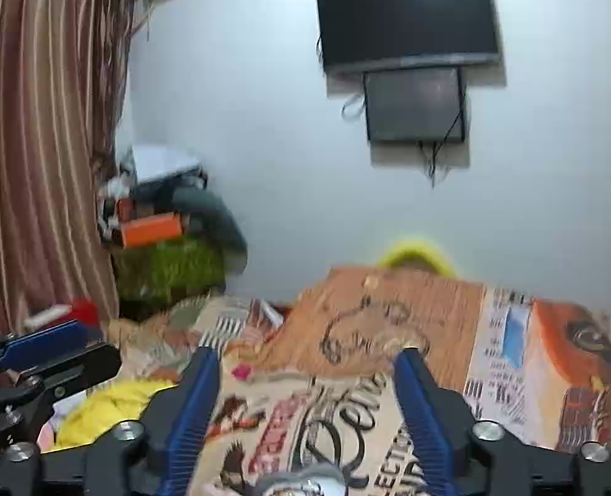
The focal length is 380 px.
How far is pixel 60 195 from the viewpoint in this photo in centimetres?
168.8

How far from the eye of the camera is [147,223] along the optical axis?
162.1 centimetres

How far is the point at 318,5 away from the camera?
4.679 ft

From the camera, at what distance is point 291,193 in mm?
1798

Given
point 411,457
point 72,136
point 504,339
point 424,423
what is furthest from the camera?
point 72,136

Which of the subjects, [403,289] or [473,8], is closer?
[403,289]

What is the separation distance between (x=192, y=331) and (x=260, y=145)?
997mm

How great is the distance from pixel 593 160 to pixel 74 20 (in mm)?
2730

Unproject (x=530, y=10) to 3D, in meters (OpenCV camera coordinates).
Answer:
(0.886, -0.949, 1.102)

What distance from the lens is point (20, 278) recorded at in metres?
1.492

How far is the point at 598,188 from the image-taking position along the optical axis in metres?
1.158

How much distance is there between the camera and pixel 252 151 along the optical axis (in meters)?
1.841

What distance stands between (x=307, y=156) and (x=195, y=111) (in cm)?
73.0

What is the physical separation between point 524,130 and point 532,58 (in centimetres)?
29.9

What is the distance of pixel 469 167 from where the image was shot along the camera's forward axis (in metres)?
1.401

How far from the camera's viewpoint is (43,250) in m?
1.614

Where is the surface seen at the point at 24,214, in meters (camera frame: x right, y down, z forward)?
(-1.406, -0.184, 1.535)

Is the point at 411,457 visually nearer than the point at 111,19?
Yes

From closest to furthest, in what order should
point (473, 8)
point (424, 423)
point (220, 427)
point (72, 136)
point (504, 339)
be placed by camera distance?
point (424, 423)
point (220, 427)
point (504, 339)
point (473, 8)
point (72, 136)

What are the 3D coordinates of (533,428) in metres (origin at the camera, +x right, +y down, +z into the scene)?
(0.352, 0.273, 0.464)

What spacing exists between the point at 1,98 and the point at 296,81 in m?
1.510

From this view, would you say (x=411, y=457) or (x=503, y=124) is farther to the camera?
(x=503, y=124)

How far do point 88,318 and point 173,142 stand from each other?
1.206 m
